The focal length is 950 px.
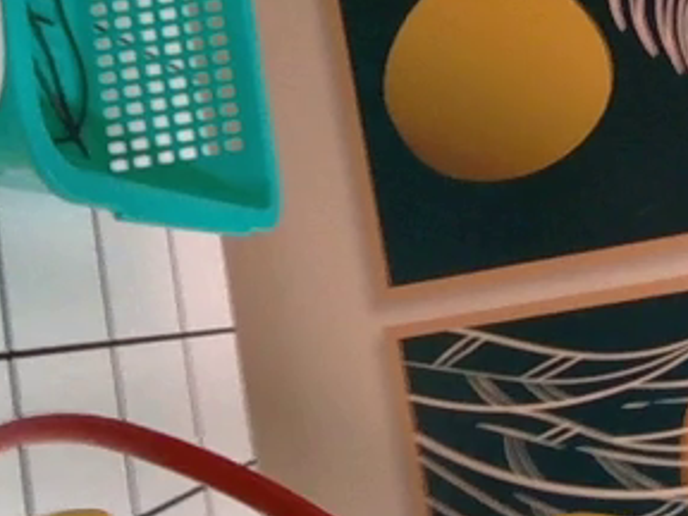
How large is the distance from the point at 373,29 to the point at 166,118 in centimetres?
29.9

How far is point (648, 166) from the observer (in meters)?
0.733

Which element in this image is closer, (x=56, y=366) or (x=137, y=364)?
(x=56, y=366)

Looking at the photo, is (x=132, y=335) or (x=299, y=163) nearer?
(x=132, y=335)

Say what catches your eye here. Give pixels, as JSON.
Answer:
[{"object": "red cable", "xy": [256, 493]}]

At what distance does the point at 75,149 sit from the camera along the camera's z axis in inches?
20.62

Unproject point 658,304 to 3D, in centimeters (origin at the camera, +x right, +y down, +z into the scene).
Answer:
(23.9, 3.5, 72.8)

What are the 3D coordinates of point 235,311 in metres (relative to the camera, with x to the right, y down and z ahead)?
(-0.093, 0.045, 0.806)

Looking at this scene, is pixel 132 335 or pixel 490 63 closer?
pixel 132 335

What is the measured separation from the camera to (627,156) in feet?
2.418

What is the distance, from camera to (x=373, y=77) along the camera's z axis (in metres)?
0.789

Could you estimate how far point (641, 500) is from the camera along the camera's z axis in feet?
2.386

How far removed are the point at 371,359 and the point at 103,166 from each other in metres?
0.320

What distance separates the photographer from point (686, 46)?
727 mm

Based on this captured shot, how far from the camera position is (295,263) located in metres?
0.798

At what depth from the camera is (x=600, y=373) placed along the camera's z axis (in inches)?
29.04

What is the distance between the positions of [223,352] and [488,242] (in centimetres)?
22.9

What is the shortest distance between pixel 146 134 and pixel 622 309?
1.297 feet
